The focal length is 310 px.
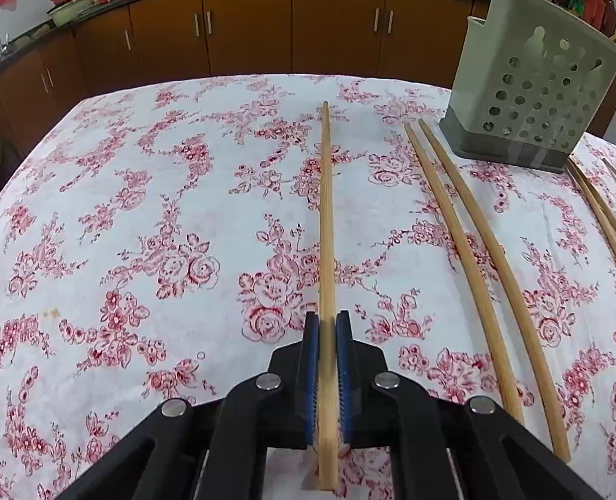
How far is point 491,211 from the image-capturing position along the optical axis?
175mm

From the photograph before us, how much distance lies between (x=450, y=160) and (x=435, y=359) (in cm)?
14.4

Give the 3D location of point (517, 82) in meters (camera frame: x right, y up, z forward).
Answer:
(0.143, 0.116, 0.152)

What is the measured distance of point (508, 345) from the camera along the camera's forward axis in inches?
4.74

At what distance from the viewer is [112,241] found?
0.158 metres

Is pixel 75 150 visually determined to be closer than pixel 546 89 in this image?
No

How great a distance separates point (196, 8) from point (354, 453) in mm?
1451

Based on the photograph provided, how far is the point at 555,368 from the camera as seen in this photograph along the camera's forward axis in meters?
0.109

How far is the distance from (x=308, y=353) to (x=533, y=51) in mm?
222

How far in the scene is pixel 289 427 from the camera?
0.065m

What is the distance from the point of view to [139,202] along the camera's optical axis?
0.582 ft

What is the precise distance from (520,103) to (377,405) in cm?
22.2

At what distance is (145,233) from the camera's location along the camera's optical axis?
0.530 feet

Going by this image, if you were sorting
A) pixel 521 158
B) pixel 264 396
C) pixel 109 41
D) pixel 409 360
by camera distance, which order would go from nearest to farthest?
pixel 264 396, pixel 409 360, pixel 521 158, pixel 109 41

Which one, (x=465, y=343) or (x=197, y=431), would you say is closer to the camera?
(x=197, y=431)

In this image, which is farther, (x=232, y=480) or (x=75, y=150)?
(x=75, y=150)

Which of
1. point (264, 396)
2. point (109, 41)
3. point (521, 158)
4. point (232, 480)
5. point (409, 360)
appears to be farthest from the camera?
point (109, 41)

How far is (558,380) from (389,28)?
1332mm

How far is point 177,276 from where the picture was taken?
0.145 meters

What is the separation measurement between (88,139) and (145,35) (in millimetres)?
1265

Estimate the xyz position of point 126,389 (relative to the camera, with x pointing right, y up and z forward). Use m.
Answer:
(-0.081, -0.062, 0.108)

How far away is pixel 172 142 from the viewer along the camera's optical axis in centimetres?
21.8

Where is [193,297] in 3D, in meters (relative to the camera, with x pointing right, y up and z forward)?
(-0.054, -0.023, 0.138)
